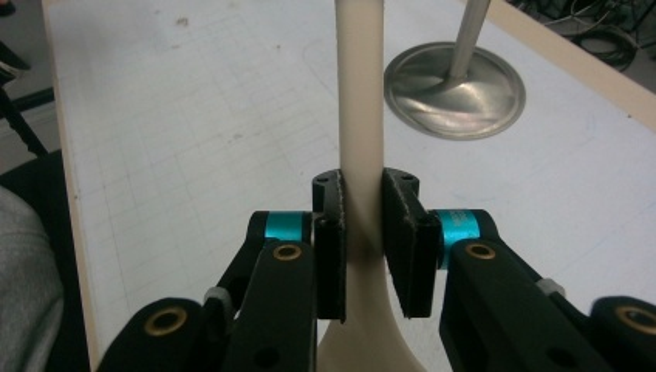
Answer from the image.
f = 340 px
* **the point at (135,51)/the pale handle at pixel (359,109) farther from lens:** point at (135,51)
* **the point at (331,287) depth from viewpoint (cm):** 8
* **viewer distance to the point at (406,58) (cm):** 39
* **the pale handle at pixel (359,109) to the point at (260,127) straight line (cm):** 26
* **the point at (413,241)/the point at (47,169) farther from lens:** point at (47,169)
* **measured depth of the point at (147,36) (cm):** 45
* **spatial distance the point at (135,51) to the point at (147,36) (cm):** 3
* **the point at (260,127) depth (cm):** 35
